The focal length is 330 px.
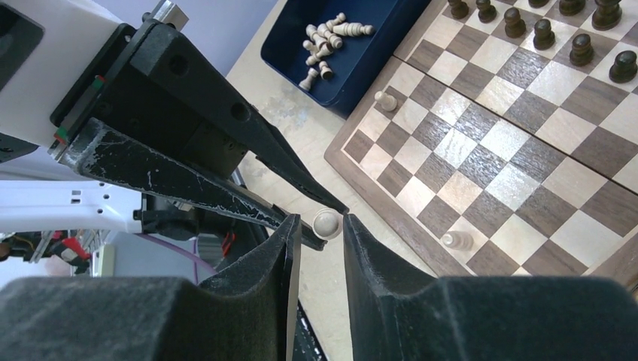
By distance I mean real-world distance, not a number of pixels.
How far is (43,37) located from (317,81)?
0.38m

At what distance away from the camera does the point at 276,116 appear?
1.693ft

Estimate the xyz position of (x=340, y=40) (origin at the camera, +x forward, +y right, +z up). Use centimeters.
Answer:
(44.2, 2.1, 19.7)

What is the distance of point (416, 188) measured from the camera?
324 mm

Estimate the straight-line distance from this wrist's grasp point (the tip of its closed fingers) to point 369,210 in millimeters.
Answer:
238

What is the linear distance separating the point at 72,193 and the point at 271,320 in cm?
41.3

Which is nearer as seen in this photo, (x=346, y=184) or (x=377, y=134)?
(x=377, y=134)

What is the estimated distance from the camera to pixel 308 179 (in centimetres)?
17.1

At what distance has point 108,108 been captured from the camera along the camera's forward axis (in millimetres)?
125

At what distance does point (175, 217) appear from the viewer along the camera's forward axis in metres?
0.41

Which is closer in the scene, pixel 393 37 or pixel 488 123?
pixel 488 123

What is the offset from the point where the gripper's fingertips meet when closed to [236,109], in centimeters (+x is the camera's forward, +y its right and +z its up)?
(0.2, -4.0, 5.1)

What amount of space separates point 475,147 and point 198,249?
44.5 centimetres

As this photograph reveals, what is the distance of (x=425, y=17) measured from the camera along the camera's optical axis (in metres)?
0.35

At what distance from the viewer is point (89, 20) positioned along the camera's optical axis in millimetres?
117

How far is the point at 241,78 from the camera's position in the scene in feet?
1.96

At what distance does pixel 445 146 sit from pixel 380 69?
0.418 feet

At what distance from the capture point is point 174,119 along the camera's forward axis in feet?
0.46

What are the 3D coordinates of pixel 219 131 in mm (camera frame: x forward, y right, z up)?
(155, -50, 26)

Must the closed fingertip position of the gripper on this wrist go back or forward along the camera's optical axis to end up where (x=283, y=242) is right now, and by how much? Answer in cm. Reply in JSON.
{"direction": "back", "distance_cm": 4.5}

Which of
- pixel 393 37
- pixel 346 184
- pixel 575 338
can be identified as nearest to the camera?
pixel 575 338

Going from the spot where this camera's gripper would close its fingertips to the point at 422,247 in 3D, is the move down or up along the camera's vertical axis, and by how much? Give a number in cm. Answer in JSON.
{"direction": "down", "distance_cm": 4.3}

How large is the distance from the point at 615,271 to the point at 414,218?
15.2 centimetres

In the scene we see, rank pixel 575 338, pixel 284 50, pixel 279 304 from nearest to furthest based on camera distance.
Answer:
pixel 575 338 < pixel 279 304 < pixel 284 50

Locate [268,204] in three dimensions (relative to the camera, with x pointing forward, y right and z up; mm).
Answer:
(170, -30, -10)

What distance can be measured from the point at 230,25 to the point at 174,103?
21.09 inches
